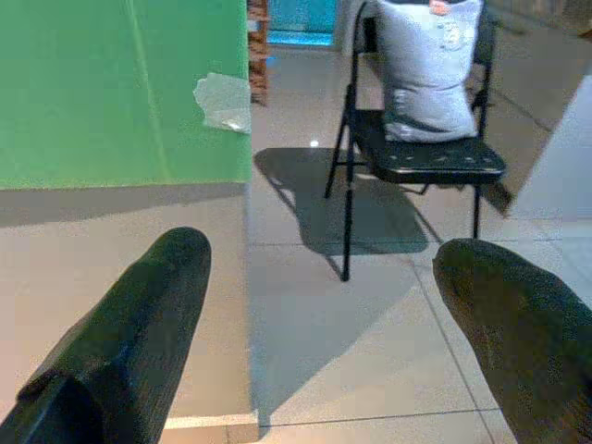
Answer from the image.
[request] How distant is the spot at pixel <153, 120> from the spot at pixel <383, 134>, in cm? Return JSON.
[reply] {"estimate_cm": 78}
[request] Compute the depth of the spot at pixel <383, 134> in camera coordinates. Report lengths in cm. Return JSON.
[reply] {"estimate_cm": 99}
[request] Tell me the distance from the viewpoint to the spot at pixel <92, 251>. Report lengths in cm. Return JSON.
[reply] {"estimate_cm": 38}
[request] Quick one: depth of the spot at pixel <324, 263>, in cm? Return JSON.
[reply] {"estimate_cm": 110}
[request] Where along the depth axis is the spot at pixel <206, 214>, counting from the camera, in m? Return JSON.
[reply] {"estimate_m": 0.37}
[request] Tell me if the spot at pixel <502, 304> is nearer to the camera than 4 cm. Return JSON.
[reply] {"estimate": false}
